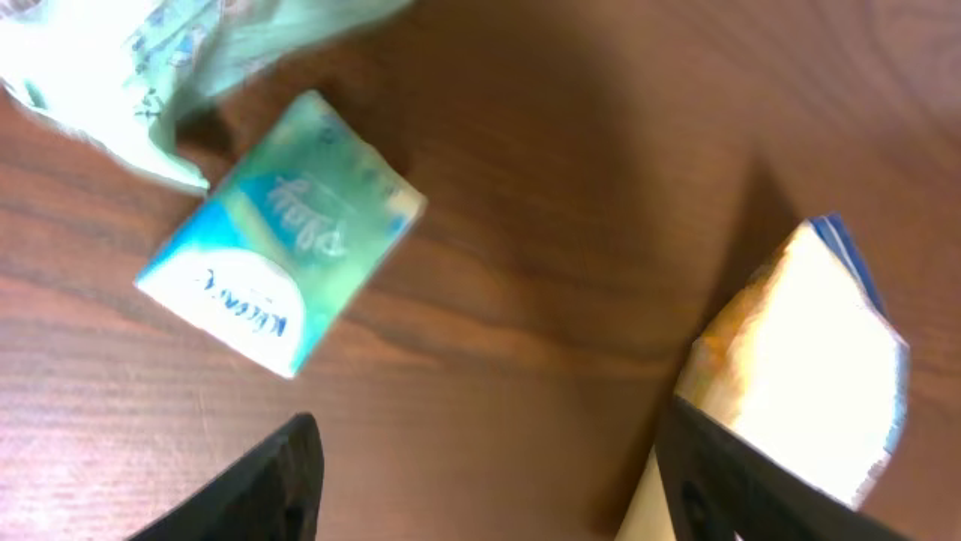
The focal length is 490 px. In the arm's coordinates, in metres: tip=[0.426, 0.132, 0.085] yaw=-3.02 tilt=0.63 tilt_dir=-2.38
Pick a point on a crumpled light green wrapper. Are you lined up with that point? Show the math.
Crumpled light green wrapper: at (195, 60)
Where the gripper would land if lowered vertically: (345, 347)
Offset right in the image ≈ -0.045 m
Offset up in the image ≈ 0.083 m
Image right, in the arm's axes = (cos(yaw), sin(yaw)) = (cos(-3.02), sin(-3.02)) = (-0.993, -0.121)
Image up, in the arm's axes = (-sin(yaw), cos(yaw)) = (0.121, -0.993)
Move = offset right × image right + offset up × image up = -0.045 × (-0.993, -0.121) + 0.083 × (0.121, -0.993) = (0.055, -0.077) m
Target = tip + move = (0.426, 0.132) + (0.055, -0.077) = (0.481, 0.055) m
Length of the move = √(0.055² + (-0.077)²) = 0.095 m
Lined up (within 0.02 m)? 0.095 ≥ 0.02, so no
